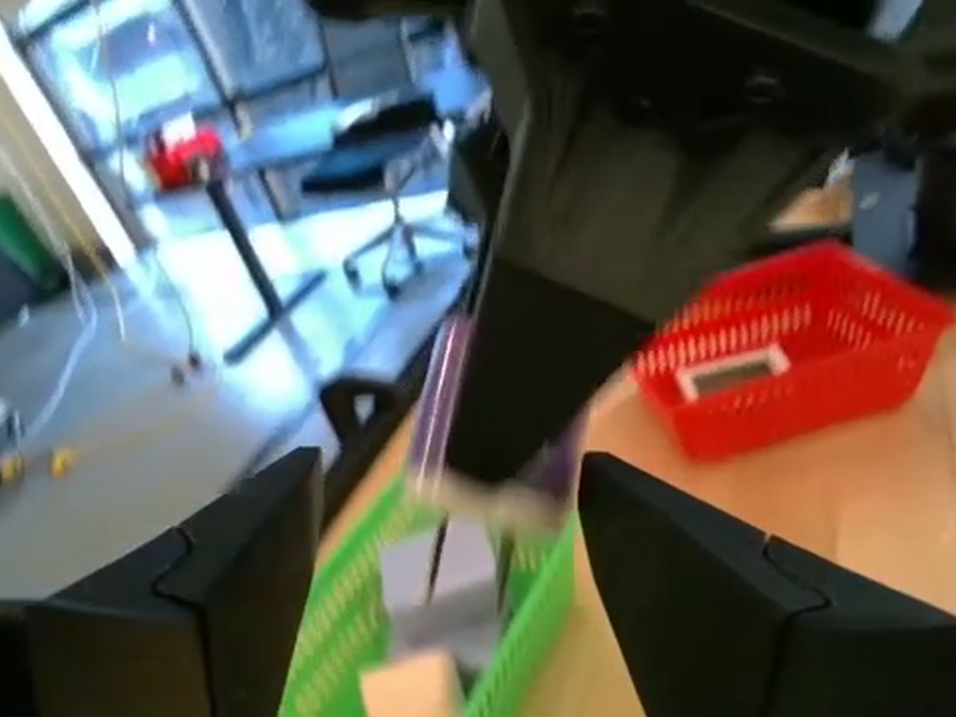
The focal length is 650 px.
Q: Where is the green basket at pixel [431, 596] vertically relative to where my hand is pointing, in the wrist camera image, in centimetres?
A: Down 14.4 cm
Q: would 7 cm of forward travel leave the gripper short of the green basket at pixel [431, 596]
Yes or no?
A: Yes
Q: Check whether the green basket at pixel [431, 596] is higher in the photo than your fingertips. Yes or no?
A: No
